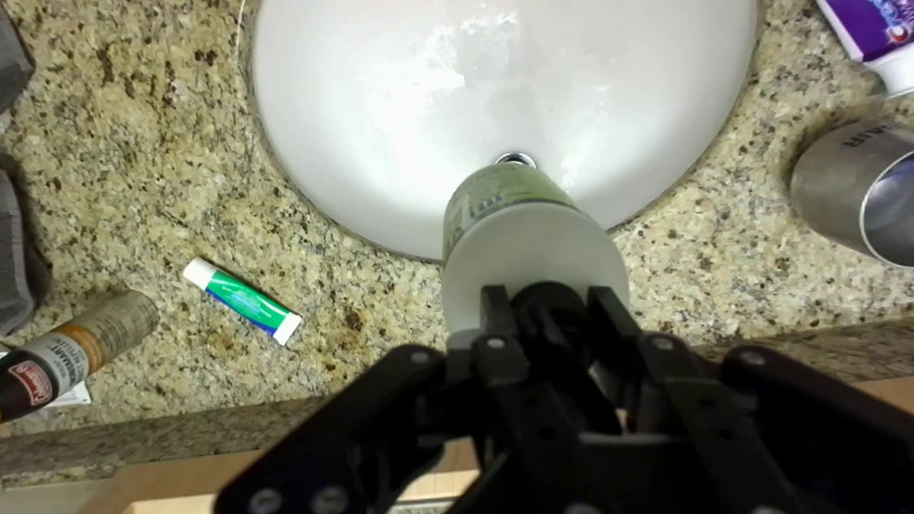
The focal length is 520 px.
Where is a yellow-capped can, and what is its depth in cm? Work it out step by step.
Location: (89, 345)
Edges: (58, 327), (85, 378)
Size in the image = √((85 − 58)² + (378 − 327)²) = 58 px
Actual size ≈ 5.0 cm
Distance from the camera = focal length × actual size / size in the image = 520 × 5.0 / 58 = 44.8 cm
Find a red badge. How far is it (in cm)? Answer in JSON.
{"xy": [32, 382], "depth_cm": 42.1}
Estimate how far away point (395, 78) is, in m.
0.443
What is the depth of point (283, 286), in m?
0.517
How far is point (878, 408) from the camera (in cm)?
10.3
